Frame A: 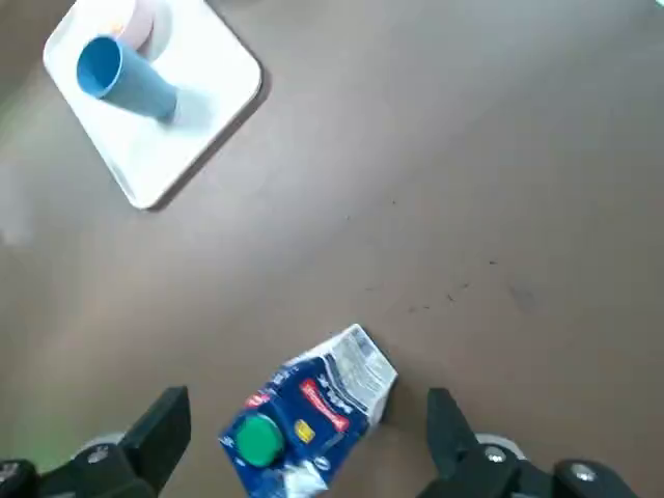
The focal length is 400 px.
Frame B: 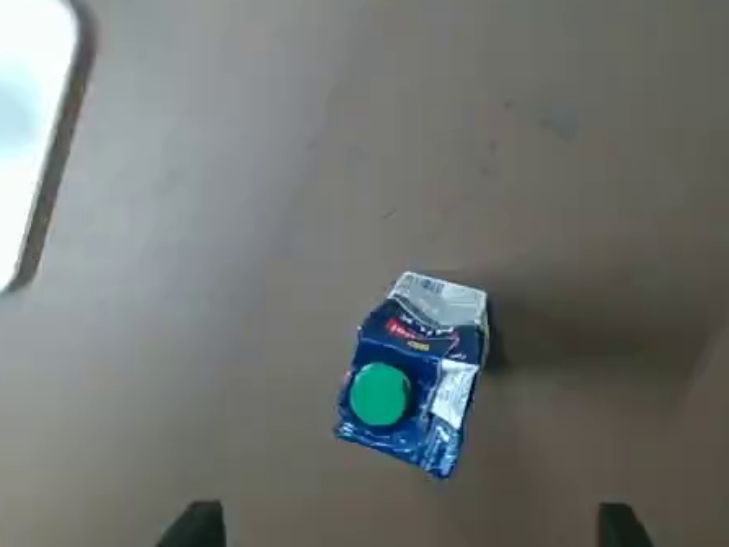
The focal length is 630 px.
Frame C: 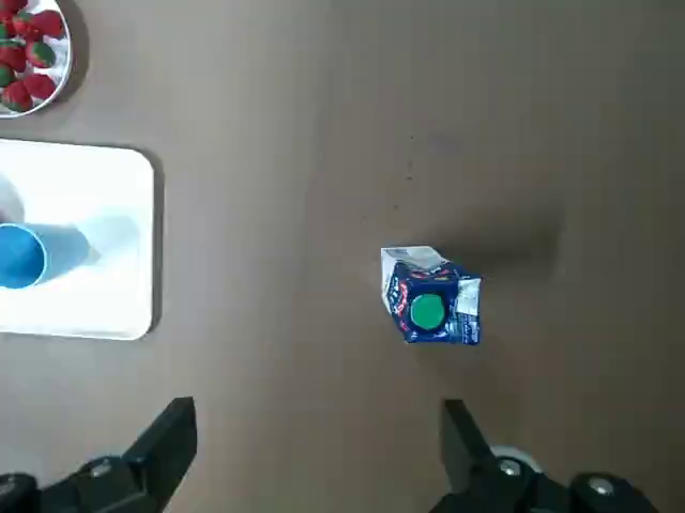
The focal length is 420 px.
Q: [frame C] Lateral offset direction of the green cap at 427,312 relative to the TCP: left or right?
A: right
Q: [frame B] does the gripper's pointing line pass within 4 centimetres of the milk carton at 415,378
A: yes
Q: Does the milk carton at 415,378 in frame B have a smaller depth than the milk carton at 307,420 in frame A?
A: no
